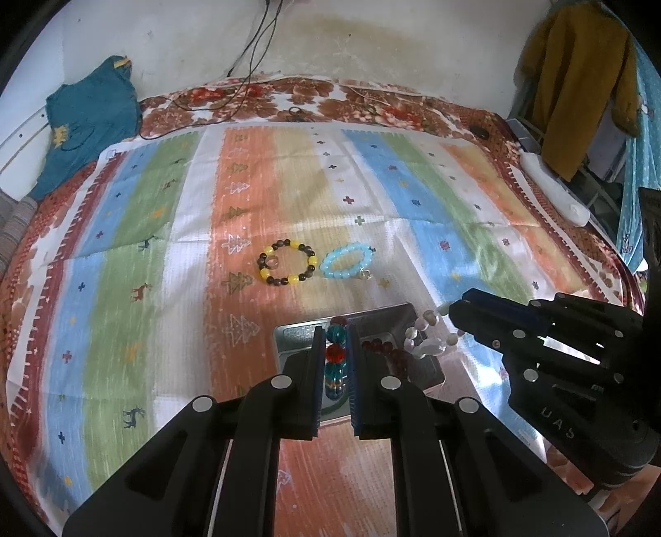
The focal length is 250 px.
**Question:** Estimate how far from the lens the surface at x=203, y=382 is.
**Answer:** 8.5 in

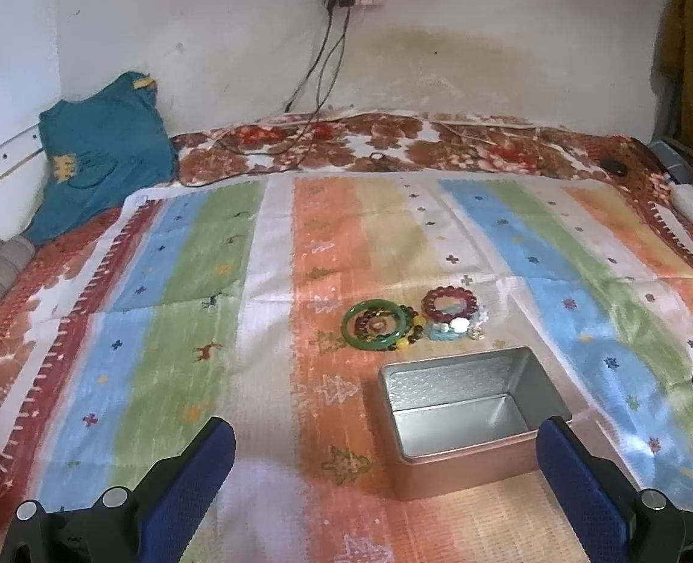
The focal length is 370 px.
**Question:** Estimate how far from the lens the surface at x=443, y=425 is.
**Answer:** 12.0 in

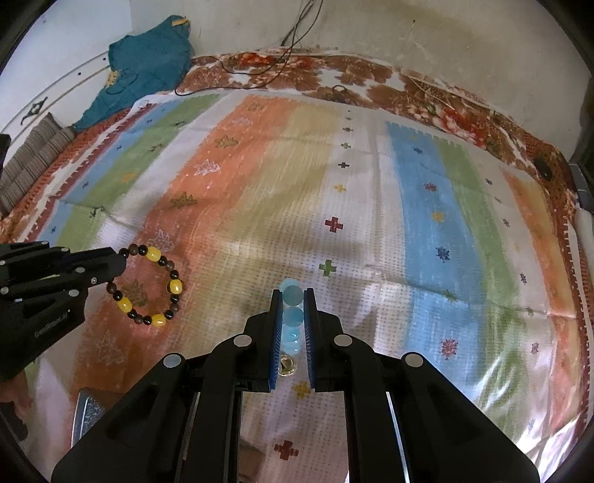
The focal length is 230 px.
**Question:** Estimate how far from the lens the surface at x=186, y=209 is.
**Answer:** 10.0 in

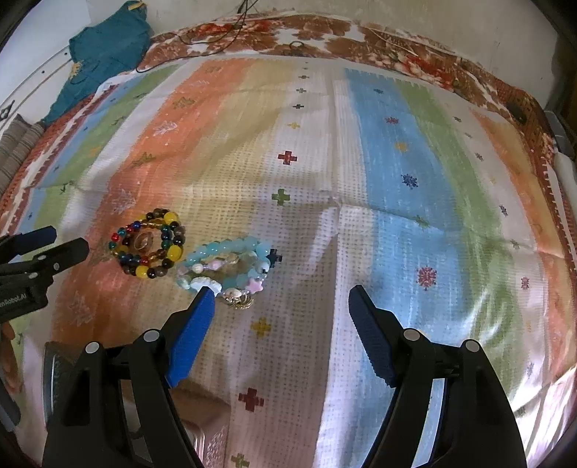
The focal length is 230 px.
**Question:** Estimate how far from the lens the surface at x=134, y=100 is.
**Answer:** 12.6 in

